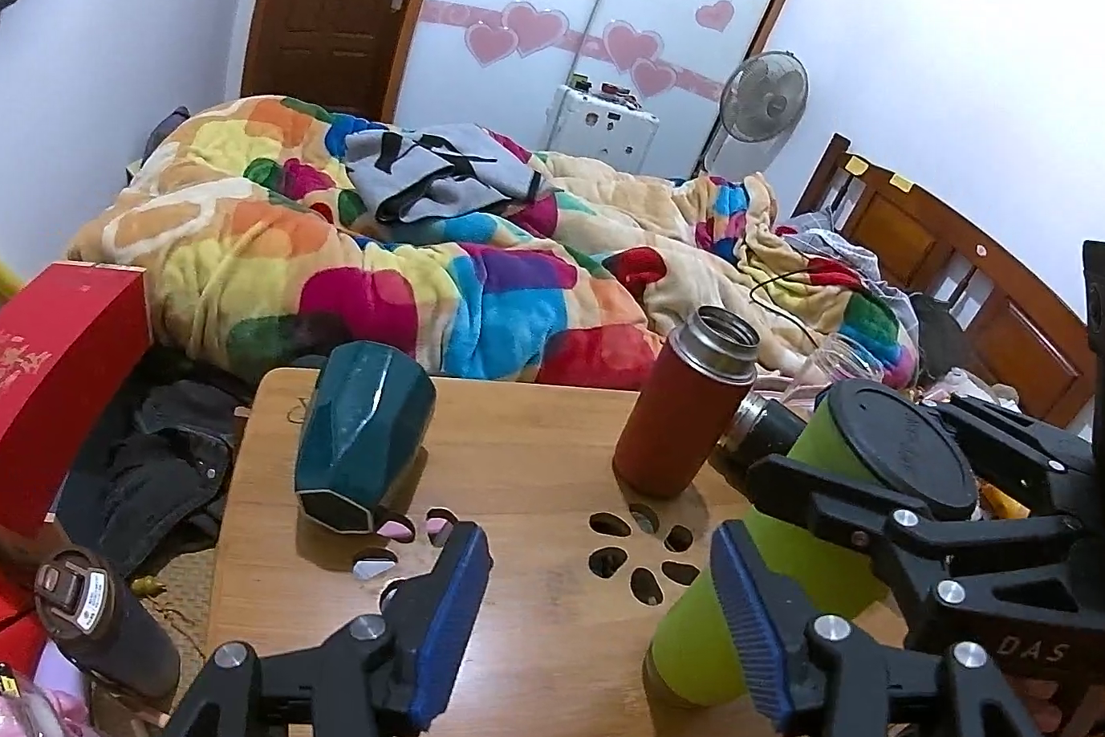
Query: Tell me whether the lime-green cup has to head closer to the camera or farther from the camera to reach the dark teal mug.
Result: farther
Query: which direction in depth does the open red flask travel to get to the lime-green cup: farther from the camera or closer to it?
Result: closer
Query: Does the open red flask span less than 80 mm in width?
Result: yep
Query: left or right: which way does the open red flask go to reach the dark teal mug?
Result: left
